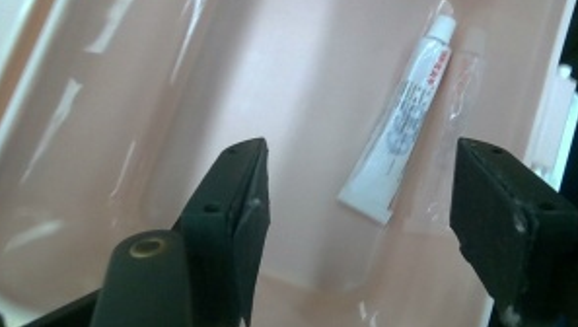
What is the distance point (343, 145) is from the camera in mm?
258

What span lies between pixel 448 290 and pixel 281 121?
13.8cm

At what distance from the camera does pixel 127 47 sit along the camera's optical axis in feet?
0.647

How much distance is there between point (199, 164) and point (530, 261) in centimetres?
20.9

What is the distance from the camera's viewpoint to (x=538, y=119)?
5.29 inches

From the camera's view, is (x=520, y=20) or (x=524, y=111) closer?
(x=524, y=111)

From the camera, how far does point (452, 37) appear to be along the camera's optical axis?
0.834 feet

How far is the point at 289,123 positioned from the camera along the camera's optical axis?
258 millimetres

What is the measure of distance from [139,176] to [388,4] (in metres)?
0.185

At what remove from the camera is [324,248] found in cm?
25.6

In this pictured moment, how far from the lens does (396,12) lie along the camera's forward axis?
10.30 inches

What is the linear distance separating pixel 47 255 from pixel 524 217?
0.155 m

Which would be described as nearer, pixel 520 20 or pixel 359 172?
pixel 520 20

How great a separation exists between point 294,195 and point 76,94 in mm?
133

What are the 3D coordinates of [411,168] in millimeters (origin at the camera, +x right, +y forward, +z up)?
(74, 250, -3)

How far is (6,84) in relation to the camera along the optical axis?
0.131 m

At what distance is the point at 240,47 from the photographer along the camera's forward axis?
0.848 feet

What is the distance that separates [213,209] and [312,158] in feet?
0.600

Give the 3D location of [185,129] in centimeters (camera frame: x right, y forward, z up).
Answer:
(-6.1, 25.6, 2.1)

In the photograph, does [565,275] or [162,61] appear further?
[162,61]

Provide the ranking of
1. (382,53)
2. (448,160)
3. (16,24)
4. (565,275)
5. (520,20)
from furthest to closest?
1. (382,53)
2. (448,160)
3. (520,20)
4. (16,24)
5. (565,275)

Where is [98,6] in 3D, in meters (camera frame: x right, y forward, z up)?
(-0.068, 0.153, 0.056)

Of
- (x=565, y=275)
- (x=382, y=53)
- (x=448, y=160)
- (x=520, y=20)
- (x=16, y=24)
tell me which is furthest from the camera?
(x=382, y=53)
